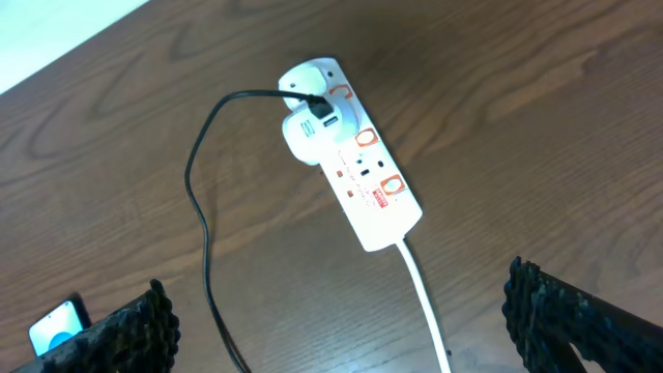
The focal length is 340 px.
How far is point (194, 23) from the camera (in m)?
0.42
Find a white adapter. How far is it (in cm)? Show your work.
Position in the image: (335, 140)
Endpoints: (354, 230), (413, 195)
Apparent size = √((413 - 354)² + (230 - 195)²) = 69 px
Real size ≈ 6.5 cm
Distance from the camera = focal length × real size / apparent size = 340 × 6.5 / 69 = 32.0 cm
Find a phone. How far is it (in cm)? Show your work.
Position in the image: (65, 321)
Endpoints: (31, 341), (84, 308)
Apparent size = √((84 - 31)² + (341 - 308)²) = 62 px
Real size ≈ 7.3 cm
Distance from the camera = focal length × real size / apparent size = 340 × 7.3 / 62 = 40.0 cm
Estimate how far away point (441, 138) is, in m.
0.34
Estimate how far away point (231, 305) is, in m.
0.36
